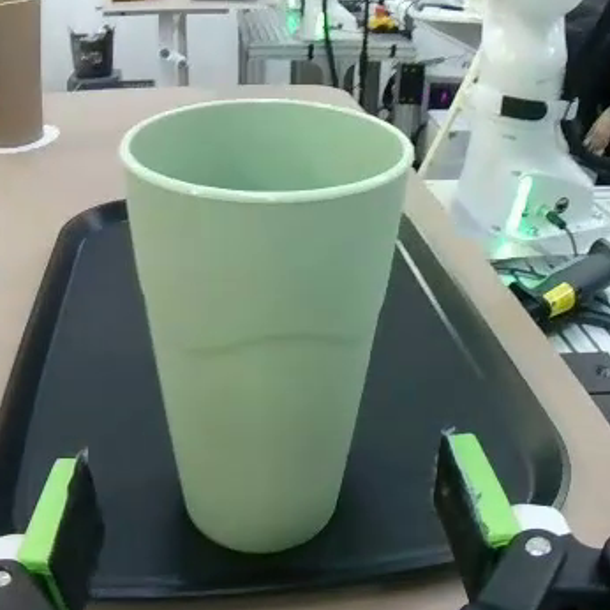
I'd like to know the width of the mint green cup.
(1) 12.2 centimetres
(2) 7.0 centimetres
(2) 7.0 centimetres
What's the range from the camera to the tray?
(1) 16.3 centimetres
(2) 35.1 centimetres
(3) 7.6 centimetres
(2) 35.1 centimetres
